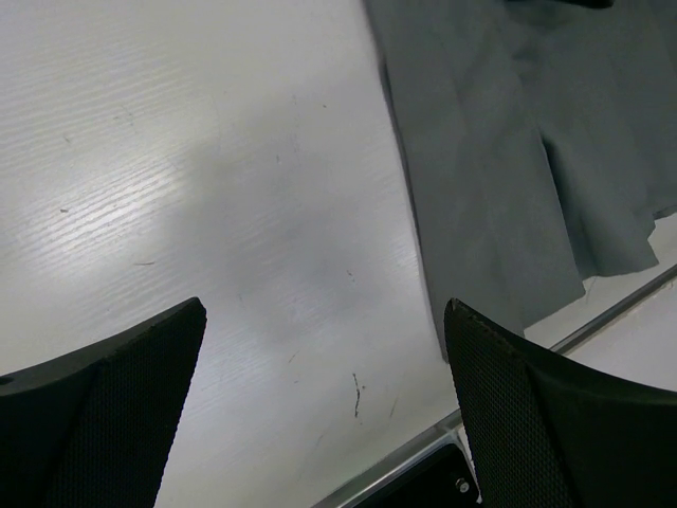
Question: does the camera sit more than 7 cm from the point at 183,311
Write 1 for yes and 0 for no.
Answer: 1

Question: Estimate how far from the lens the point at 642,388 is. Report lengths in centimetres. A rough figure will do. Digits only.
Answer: 7

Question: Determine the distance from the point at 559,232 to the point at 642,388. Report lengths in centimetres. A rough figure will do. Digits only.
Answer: 33

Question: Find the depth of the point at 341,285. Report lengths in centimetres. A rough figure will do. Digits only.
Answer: 32

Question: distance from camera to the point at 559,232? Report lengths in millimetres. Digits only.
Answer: 362

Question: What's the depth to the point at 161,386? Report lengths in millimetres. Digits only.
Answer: 111

